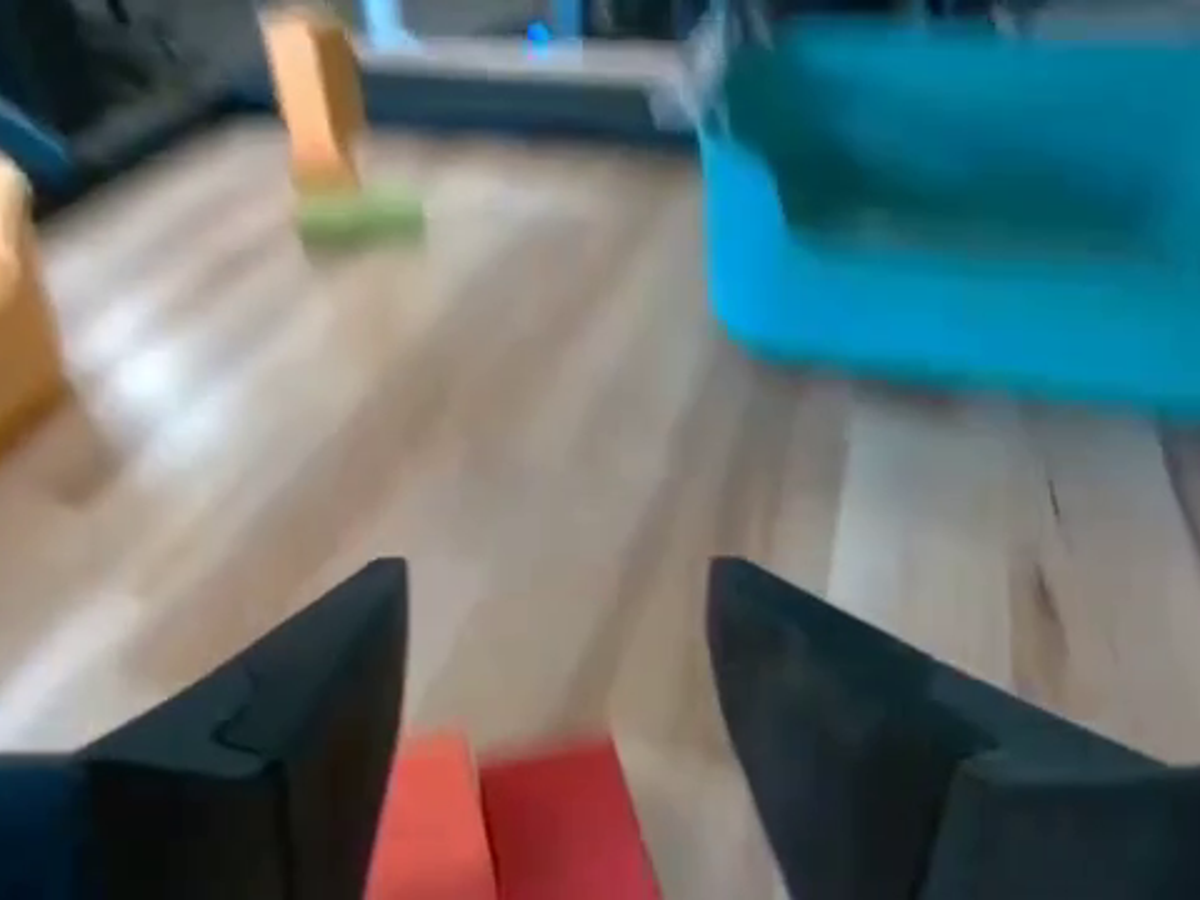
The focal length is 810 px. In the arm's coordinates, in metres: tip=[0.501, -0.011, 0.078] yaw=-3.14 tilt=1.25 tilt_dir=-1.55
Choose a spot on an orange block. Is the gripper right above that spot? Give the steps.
Orange block: at (433, 861)
Spot straight below the gripper: (571, 852)
Offset right in the picture ≈ -0.025 m
Offset up in the picture ≈ -0.007 m
Picture right, in the arm's axes = (cos(yaw), sin(yaw)) = (cos(-3.14), sin(-3.14)) = (-1.000, -0.002)
Picture up, in the arm's axes = (-sin(yaw), cos(yaw)) = (0.002, -1.000)
Move = offset right × picture right + offset up × picture up = -0.025 × (-1.000, -0.002) + (-0.007) × (0.002, -1.000) = (0.025, 0.007) m
Target = tip + move = (0.501, -0.011) + (0.025, 0.007) = (0.526, -0.004) m
Length of the move = √(0.025² + 0.007²) = 0.026 m
Lined up (within 0.02 m)? 0.026 ≥ 0.02, so no
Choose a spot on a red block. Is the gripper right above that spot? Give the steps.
Red block: at (556, 801)
Spot straight below the gripper: (571, 852)
Offset right in the picture ≈ -0.003 m
Offset up in the picture ≈ 0.011 m
Picture right, in the arm's axes = (cos(yaw), sin(yaw)) = (cos(-3.14), sin(-3.14)) = (-1.000, -0.002)
Picture up, in the arm's axes = (-sin(yaw), cos(yaw)) = (0.002, -1.000)
Move = offset right × picture right + offset up × picture up = -0.003 × (-1.000, -0.002) + 0.011 × (0.002, -1.000) = (0.003, -0.011) m
Target = tip + move = (0.501, -0.011) + (0.003, -0.011) = (0.504, -0.022) m
Length of the move = √(0.003² + (-0.011)²) = 0.011 m
Lined up (within 0.02 m)? 0.011 < 0.02, so yes
